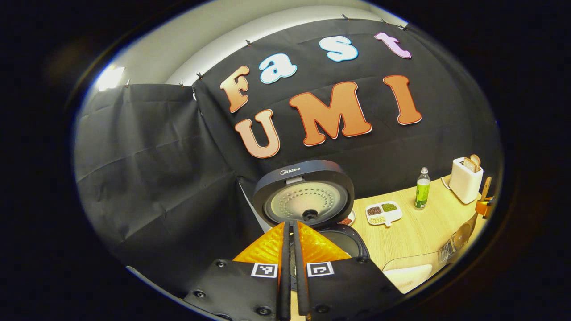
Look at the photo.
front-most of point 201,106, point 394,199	Point 394,199.
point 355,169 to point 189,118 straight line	47 inches.
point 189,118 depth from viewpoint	34 inches.
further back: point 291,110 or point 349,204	Point 291,110.
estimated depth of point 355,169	27 inches.
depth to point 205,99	37 inches.
